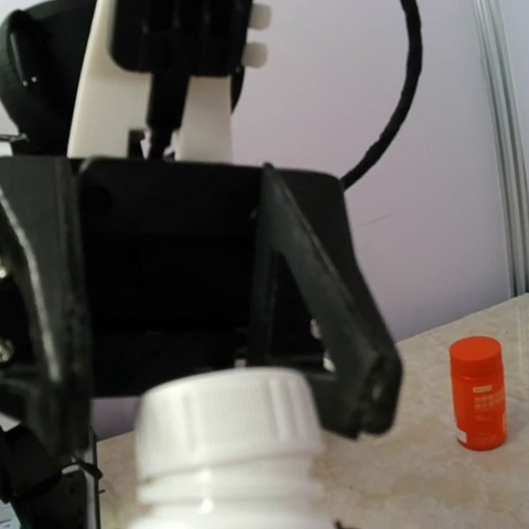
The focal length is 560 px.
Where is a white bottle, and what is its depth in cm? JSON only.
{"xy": [228, 440], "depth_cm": 7.3}
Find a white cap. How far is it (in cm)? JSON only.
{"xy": [254, 413], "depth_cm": 7.6}
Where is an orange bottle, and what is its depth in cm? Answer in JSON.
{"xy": [476, 357], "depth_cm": 50.1}
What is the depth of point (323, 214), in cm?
13.2
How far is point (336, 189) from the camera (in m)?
0.146
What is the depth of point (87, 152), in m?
0.162
